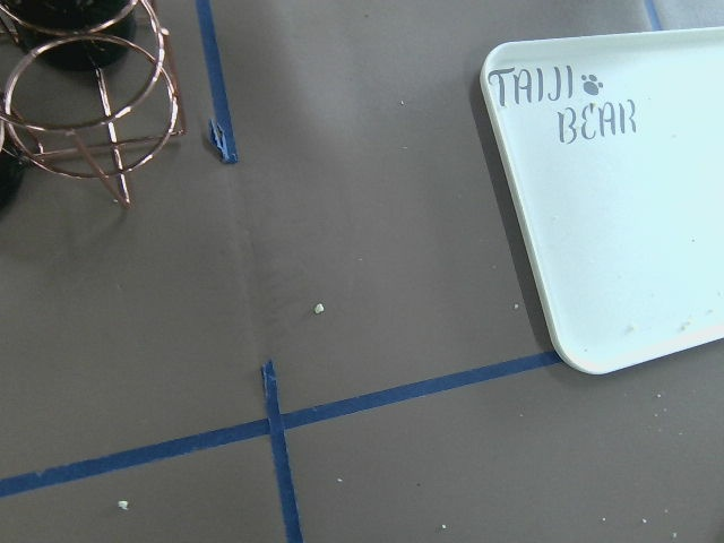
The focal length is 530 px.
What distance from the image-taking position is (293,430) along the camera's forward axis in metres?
0.333

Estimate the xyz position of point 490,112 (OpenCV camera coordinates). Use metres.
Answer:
(0.099, -0.126, 0.408)

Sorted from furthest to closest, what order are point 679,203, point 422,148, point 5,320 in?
point 679,203 > point 422,148 > point 5,320

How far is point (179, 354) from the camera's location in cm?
32.5

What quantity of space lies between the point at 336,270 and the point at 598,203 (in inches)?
8.77

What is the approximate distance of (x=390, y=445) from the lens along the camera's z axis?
34.7 cm

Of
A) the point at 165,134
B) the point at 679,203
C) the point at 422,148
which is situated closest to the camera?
the point at 165,134

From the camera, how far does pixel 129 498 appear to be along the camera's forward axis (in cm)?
30.5

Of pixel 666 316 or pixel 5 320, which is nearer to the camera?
pixel 5 320

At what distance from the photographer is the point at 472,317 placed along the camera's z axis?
1.239 feet

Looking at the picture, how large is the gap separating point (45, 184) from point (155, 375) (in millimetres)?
136

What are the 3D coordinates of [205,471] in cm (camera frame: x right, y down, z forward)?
(-9.5, 11.8, 31.7)

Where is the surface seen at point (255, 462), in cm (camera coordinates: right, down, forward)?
(-6.6, 11.6, 32.5)

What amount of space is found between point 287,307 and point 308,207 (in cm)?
7.0

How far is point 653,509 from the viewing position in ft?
1.264

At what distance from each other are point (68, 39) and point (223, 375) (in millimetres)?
217

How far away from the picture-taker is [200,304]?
334 mm

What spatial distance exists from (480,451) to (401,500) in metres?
0.064

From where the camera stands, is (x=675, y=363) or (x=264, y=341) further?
(x=675, y=363)

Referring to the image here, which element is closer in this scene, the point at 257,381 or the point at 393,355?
the point at 257,381

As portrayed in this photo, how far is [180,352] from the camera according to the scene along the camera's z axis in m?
0.326

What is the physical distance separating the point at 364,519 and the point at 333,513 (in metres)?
0.021

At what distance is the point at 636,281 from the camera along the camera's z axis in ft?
1.366
